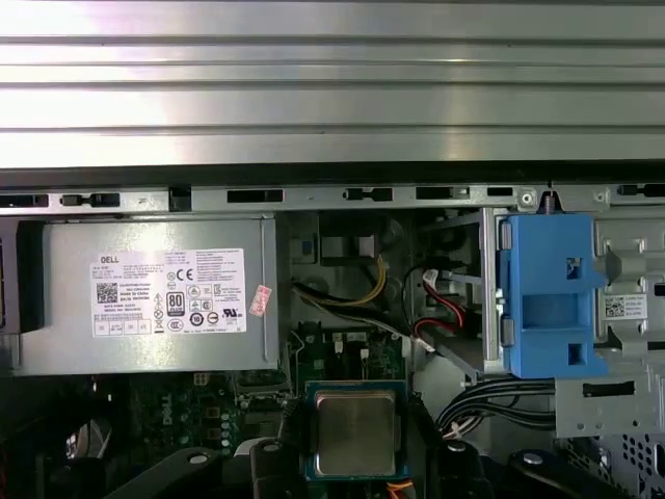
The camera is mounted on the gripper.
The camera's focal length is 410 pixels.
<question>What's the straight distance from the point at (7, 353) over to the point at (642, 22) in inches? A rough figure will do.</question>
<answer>Looks like 13in.</answer>
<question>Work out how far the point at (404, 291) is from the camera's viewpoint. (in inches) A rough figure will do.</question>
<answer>It's roughly 14in from the lens.</answer>
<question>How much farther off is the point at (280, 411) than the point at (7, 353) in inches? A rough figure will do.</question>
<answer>6in more distance.</answer>
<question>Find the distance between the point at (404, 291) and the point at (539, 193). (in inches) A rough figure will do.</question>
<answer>Roughly 7in.</answer>
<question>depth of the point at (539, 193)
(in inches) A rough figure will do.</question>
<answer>The point at (539, 193) sits about 8in away.</answer>
